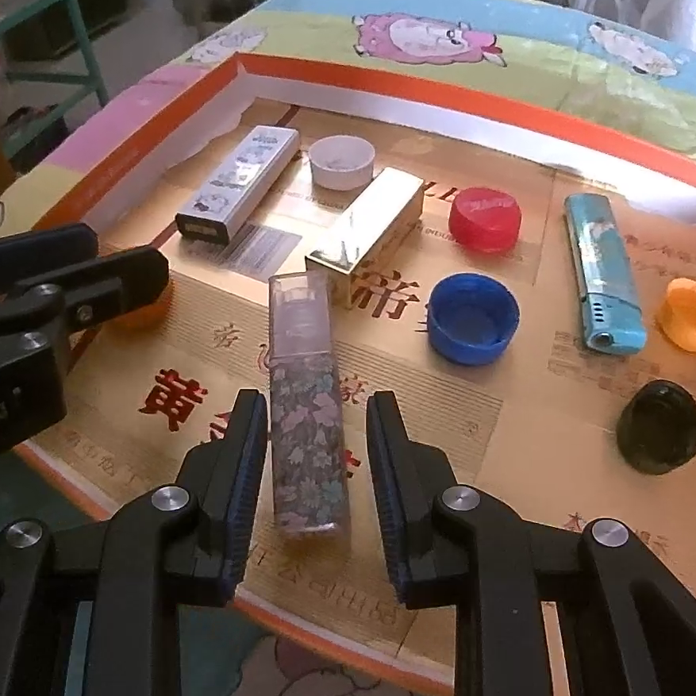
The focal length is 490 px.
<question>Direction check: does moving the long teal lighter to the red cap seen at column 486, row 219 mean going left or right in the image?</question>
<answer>left</answer>
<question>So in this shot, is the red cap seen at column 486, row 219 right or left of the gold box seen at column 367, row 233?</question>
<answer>right</answer>
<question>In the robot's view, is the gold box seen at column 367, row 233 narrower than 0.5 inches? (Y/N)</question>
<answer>N</answer>
